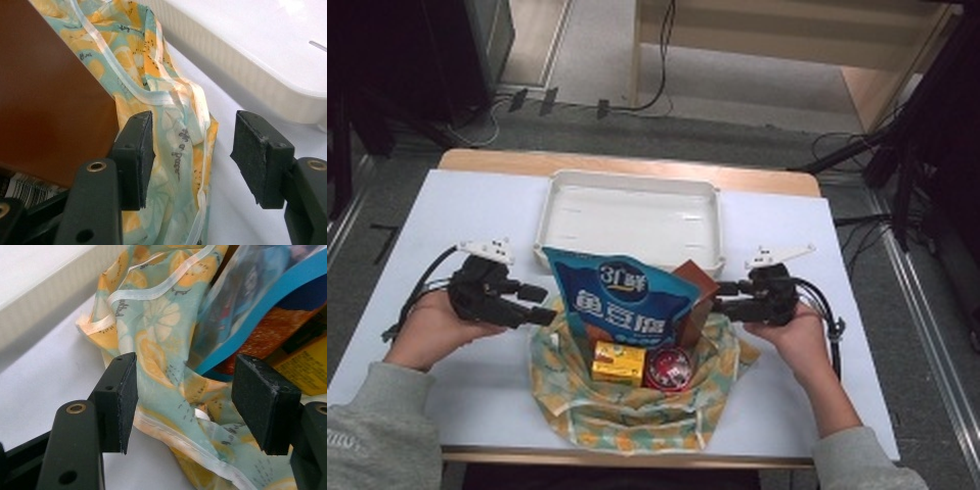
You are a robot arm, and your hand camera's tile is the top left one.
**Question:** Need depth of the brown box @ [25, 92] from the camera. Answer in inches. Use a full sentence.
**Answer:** The distance from the camera to the brown box @ [25, 92] is 3.6 inches.

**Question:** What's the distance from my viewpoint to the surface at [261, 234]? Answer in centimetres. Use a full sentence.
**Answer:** From where the picture was taken, the surface at [261, 234] is about 11.9 centimetres away.

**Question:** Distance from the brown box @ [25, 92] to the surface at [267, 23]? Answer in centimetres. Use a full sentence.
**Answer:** Measured in 3D, the distance from the surface at [267, 23] to the brown box @ [25, 92] is 19.9 centimetres.

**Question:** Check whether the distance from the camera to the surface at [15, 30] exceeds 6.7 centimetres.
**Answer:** Yes.

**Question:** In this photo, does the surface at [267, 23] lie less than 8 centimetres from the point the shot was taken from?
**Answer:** No.

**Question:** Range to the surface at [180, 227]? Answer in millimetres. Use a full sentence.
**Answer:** The surface at [180, 227] has a depth from the camera of 99 millimetres.

